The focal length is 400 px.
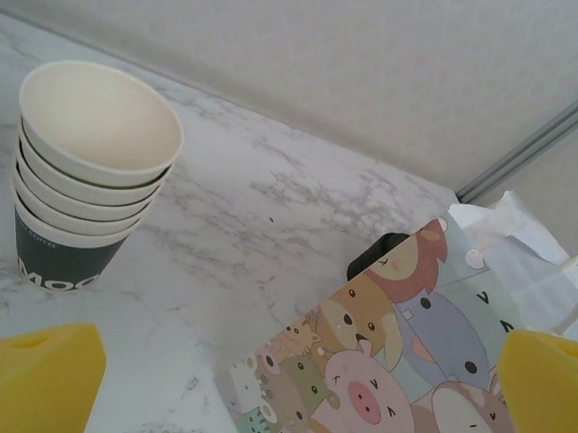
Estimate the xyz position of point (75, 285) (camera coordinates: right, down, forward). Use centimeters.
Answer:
(-17.1, 5.5, 31.8)

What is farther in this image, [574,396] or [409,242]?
[409,242]

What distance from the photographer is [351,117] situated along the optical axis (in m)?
0.722

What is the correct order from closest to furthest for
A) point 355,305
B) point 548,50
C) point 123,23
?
point 355,305 < point 123,23 < point 548,50

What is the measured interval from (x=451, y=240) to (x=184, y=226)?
1.050ft

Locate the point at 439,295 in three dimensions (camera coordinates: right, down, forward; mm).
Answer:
(74, 39, 193)

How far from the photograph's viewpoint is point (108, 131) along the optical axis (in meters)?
0.269

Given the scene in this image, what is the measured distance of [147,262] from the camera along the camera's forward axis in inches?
15.33

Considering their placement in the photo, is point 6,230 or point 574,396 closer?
point 574,396

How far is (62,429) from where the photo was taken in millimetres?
81

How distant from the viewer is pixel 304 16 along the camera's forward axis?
21.99 inches

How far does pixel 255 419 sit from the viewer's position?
12.53 inches

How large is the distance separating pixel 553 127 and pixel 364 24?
1.629 ft

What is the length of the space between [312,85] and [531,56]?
37.7 centimetres

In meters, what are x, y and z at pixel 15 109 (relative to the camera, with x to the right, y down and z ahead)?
(-0.281, -0.110, 0.411)

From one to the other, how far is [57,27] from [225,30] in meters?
0.219

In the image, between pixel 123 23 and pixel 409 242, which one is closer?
pixel 409 242

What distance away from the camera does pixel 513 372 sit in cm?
8.7

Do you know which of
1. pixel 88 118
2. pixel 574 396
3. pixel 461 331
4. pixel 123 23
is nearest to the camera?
pixel 574 396

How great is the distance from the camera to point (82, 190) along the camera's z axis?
0.717 feet

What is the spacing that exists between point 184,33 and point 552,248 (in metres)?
0.520

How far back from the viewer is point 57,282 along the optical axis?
30.7cm

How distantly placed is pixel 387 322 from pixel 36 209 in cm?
21.6
